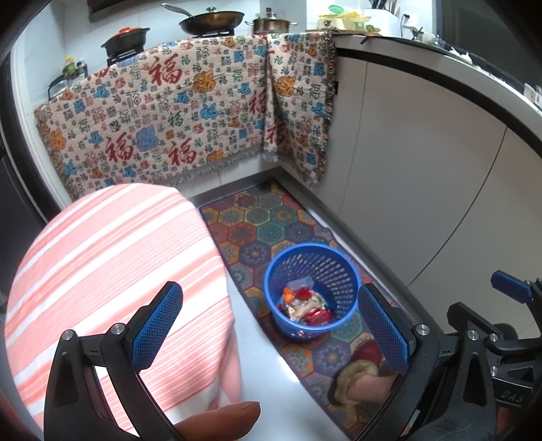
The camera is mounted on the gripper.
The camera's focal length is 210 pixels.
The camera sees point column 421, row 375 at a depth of 4.1 centimetres.
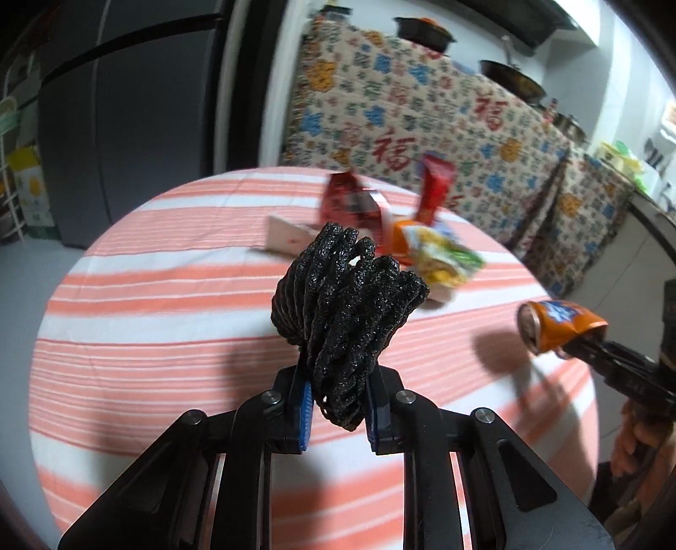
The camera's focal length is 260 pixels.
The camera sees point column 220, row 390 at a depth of 14.8 centimetres.
